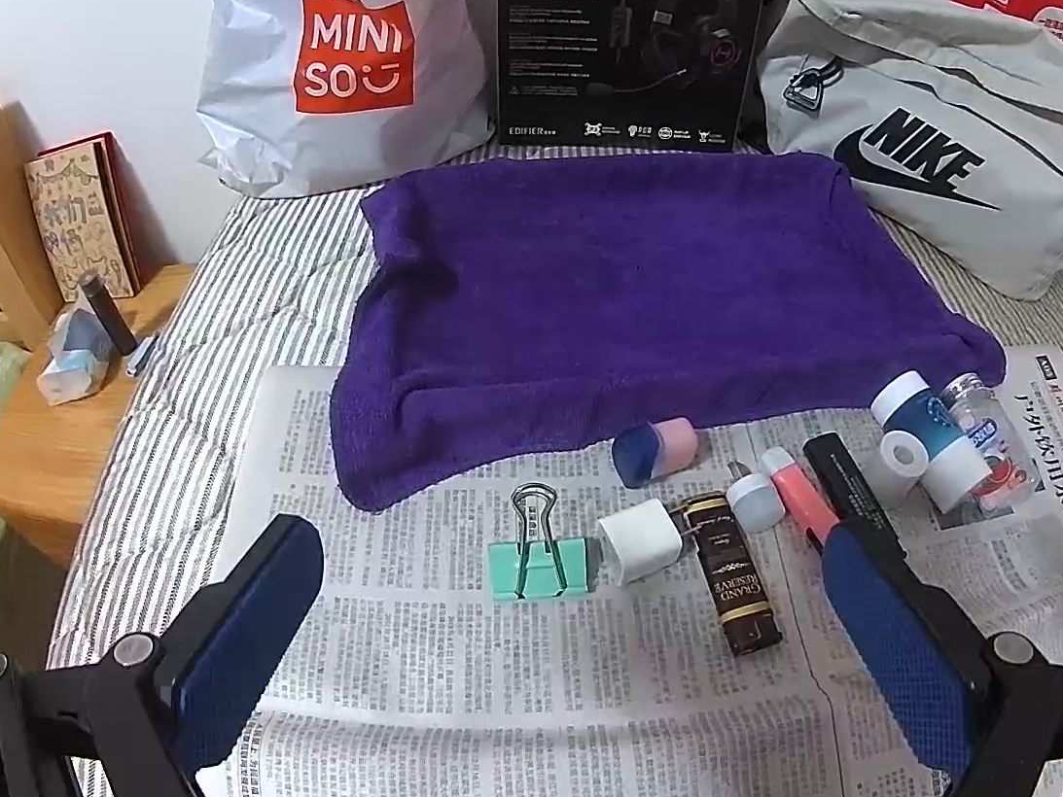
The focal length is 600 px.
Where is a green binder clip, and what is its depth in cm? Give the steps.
Pixel: (526, 568)
Endpoints: (493, 543), (583, 539)
Size in the image = √((583 - 493)² + (543 - 539)²) = 90 px
True size ≈ 3.8 cm
Distance = focal length × true size / size in the image = 600 × 3.8 / 90 = 25.3 cm
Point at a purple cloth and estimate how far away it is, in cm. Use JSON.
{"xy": [543, 304], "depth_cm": 35.8}
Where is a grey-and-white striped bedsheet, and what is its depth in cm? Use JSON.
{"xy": [278, 283], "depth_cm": 37.4}
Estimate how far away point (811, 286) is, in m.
0.379
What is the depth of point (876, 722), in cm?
19.3
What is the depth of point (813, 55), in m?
0.435
